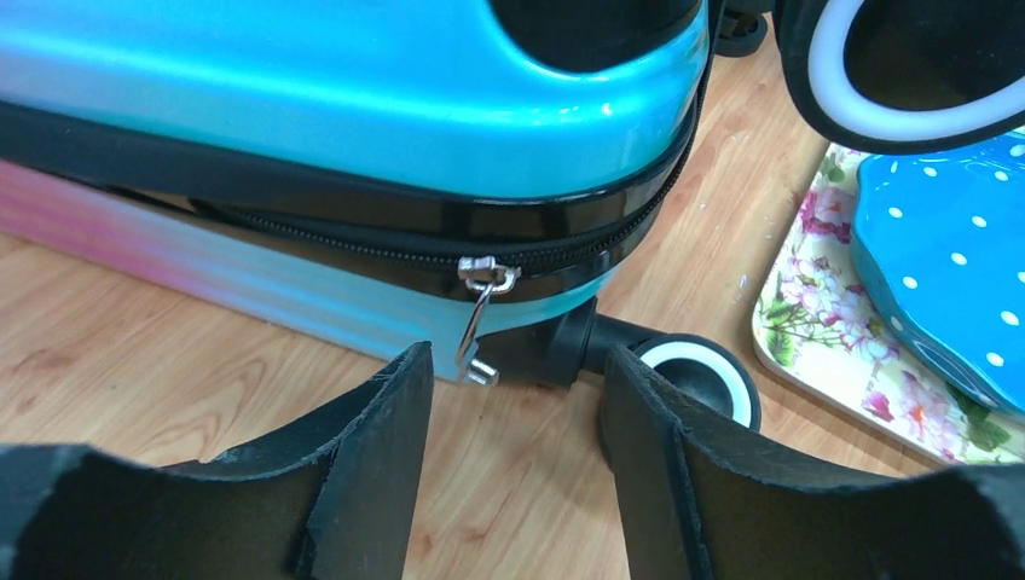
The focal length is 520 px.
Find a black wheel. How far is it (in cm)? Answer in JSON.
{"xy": [699, 367], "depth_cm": 19.4}
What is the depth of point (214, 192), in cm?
14.2
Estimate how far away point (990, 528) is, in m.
0.03
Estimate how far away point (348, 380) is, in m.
0.24
